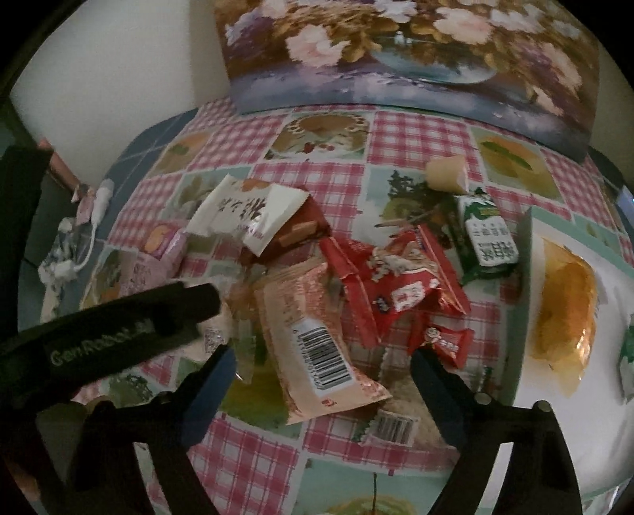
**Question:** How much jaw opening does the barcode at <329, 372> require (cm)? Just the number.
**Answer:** 1.8

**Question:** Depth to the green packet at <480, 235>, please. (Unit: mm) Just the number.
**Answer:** 142

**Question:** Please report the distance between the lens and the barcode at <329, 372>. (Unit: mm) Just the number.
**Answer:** 115

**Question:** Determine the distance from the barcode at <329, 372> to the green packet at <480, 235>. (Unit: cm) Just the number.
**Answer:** 13.5

